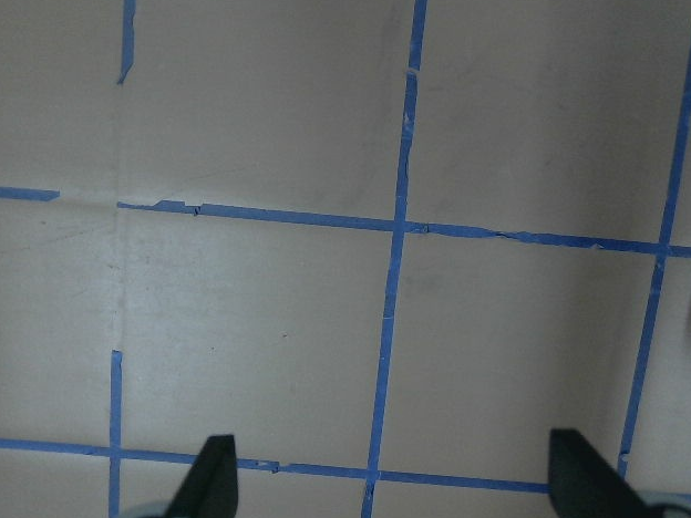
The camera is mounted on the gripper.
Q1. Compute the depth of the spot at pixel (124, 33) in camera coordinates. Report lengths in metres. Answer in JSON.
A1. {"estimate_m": 0.437}

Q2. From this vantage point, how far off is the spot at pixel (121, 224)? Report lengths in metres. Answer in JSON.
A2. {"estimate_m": 0.461}

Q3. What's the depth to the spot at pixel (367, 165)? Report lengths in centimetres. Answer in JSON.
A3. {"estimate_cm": 45.1}

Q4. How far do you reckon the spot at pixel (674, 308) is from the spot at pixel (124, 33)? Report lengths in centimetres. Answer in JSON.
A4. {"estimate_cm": 54.4}

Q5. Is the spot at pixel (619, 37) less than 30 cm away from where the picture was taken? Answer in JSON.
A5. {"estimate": false}

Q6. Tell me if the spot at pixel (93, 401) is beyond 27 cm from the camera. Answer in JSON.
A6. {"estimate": true}

